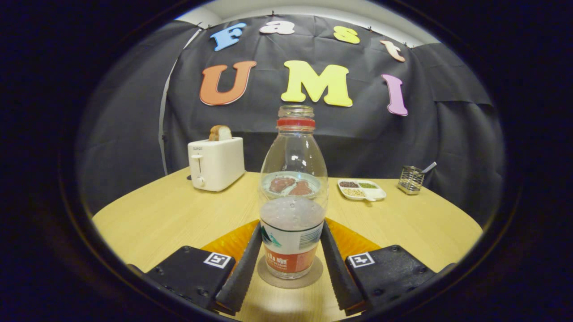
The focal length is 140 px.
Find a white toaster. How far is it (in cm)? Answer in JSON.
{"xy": [215, 155], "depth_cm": 38.3}
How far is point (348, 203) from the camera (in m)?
0.363
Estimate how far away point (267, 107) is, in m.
0.628
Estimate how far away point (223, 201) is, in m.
0.340
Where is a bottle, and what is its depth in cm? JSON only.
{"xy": [293, 184], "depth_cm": 10.0}
